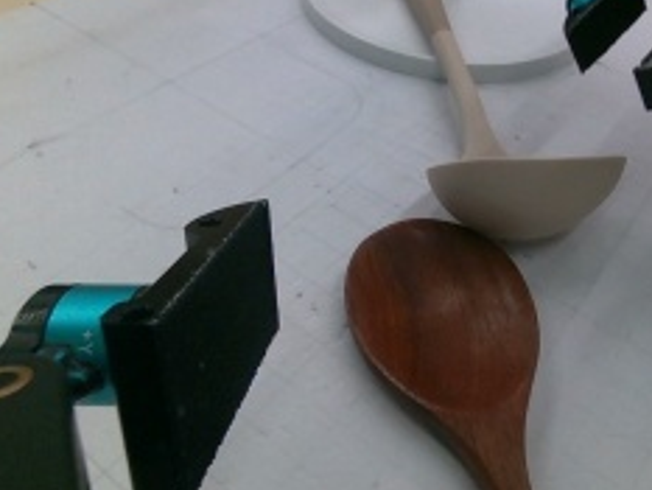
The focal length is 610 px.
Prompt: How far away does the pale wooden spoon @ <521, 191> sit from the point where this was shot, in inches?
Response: About 9.0 inches

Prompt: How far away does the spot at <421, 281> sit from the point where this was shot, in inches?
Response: About 9.9 inches

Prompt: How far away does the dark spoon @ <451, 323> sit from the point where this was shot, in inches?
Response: About 9.4 inches

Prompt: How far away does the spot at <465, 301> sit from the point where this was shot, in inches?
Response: About 9.6 inches

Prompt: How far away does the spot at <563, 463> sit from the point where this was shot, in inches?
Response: About 8.1 inches

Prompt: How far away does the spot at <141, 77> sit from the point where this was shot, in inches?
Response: About 14.1 inches

